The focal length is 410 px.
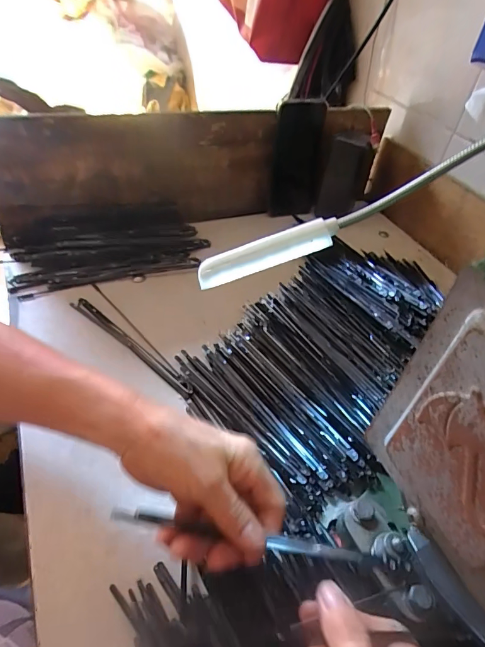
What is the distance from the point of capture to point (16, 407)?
0.918 feet

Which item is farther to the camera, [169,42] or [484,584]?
[169,42]

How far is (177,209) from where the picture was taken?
0.62 meters

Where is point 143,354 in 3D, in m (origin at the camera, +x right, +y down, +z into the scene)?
(-0.106, 0.033, 0.441)

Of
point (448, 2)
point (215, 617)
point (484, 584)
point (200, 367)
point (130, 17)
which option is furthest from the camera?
point (130, 17)

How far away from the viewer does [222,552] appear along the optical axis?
258mm

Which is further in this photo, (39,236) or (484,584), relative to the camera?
(39,236)

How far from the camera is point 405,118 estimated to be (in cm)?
66.9

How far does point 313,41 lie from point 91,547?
83.4 cm

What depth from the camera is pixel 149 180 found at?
1.915ft

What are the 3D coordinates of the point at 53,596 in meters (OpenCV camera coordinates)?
(-0.129, 0.186, 0.280)

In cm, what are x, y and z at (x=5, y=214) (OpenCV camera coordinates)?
(-29.7, -13.7, 51.5)

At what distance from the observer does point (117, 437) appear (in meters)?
0.26

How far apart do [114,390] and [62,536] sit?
13.4 centimetres

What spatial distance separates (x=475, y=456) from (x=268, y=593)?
0.687 ft

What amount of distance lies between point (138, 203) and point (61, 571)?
1.525 feet

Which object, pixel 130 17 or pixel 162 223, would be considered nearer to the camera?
pixel 162 223

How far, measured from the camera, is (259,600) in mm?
289

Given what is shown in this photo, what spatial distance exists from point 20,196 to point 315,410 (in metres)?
0.44

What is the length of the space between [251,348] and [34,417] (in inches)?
8.61

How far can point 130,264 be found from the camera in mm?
531

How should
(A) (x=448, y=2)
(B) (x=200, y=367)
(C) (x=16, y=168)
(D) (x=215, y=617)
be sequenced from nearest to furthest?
(D) (x=215, y=617) < (B) (x=200, y=367) < (C) (x=16, y=168) < (A) (x=448, y=2)

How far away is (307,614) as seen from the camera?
23.5cm
